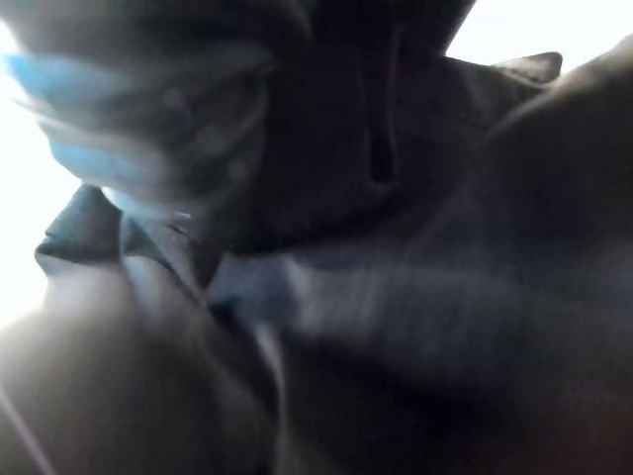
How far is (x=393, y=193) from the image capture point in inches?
3.76

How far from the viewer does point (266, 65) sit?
0.072m

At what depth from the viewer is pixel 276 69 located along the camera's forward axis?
0.067 m

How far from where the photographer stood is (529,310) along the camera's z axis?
7.3cm

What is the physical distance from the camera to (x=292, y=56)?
75 mm

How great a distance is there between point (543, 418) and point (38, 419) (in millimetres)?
119

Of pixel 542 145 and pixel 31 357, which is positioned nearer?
pixel 31 357

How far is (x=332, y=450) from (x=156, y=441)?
0.045 metres

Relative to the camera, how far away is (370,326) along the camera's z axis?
74 millimetres

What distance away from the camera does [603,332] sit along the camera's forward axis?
71 millimetres

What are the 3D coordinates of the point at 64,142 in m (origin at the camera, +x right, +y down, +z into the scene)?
(-0.048, -0.023, 0.064)

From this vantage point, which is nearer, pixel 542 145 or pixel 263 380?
pixel 263 380

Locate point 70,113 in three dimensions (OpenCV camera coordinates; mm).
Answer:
(-46, -28, 63)

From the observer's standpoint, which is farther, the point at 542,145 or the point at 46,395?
the point at 542,145

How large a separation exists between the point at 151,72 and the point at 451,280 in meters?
0.084

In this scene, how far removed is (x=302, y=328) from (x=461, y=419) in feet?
0.165

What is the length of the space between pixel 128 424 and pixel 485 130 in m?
0.130

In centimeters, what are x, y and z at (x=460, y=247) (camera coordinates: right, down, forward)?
(4.4, -0.1, 8.6)

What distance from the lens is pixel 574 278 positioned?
2.94 inches

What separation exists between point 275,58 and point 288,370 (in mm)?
69

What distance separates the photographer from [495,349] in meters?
0.076
